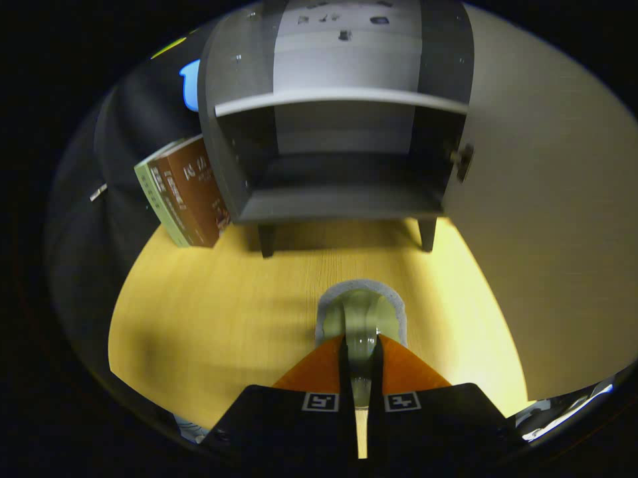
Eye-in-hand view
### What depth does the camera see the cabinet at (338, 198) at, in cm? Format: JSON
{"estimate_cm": 37.2}

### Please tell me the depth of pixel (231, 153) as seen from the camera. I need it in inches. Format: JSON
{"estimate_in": 11.7}

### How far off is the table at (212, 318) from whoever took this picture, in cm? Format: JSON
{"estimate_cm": 32.9}

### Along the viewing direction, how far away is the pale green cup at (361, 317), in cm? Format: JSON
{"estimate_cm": 13.3}

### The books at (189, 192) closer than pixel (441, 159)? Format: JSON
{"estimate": false}

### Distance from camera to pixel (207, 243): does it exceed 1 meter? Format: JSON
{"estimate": false}

